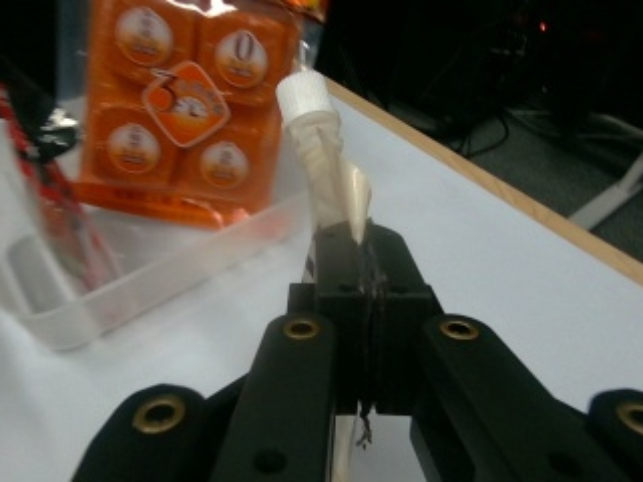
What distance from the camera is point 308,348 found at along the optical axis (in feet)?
0.226

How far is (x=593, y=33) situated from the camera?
1699 mm

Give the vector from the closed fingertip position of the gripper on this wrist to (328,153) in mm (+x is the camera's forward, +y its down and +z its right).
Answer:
(29, -35, -4)

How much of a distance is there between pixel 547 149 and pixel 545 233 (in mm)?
1507

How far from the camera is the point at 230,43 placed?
0.308 m

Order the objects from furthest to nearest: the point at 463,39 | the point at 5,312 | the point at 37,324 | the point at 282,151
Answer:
the point at 463,39
the point at 282,151
the point at 5,312
the point at 37,324

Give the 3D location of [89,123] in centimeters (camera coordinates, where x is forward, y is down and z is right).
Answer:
(31.7, -8.7, -17.1)

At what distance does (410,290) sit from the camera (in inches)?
3.24

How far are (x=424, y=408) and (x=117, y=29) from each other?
320 mm

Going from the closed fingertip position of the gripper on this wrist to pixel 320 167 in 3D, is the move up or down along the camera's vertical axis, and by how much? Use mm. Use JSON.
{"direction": "up", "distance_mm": 30}

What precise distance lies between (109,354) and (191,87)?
0.194 m

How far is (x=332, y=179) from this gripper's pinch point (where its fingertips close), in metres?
0.036

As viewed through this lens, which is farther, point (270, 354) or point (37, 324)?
point (37, 324)

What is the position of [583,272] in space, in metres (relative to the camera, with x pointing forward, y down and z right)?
(0.372, 0.026, 0.221)

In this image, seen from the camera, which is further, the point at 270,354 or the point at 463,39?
the point at 463,39

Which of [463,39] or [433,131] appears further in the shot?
[433,131]

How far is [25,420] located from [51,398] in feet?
0.054

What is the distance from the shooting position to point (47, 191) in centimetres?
23.8

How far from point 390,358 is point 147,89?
0.299 m

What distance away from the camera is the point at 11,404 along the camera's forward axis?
9.89 inches

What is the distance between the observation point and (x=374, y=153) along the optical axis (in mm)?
469

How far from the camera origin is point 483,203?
42.4 cm

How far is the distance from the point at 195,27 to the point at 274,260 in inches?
7.06

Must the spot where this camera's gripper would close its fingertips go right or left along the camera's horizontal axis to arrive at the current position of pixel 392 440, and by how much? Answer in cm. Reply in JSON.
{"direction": "right", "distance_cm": 3.6}

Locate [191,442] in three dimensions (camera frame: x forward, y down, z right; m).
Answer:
(0.053, 0.025, -0.016)

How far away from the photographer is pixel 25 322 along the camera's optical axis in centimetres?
24.5

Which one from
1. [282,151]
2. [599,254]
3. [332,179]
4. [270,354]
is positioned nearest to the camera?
[270,354]
